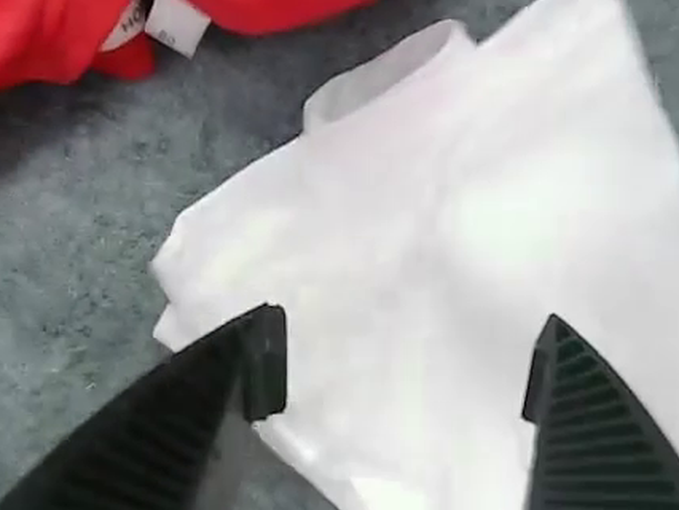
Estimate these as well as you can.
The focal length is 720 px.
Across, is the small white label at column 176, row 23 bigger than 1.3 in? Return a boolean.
False
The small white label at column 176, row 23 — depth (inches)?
7.1 in, roughly.
